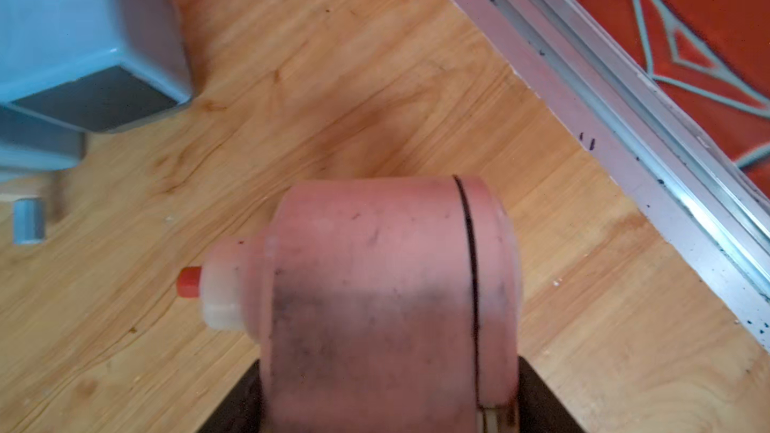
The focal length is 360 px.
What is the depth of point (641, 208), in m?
0.181
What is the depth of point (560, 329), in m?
0.173
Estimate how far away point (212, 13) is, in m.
0.204
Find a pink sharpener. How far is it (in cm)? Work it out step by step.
Location: (377, 281)
Endpoints: (254, 338), (517, 338)
Size in pixels = 517 - 254 = 263 px
True size ≈ 5.2 cm
Depth = focal length · true size / size in pixels = 360 · 5.2 / 263 = 7.1 cm
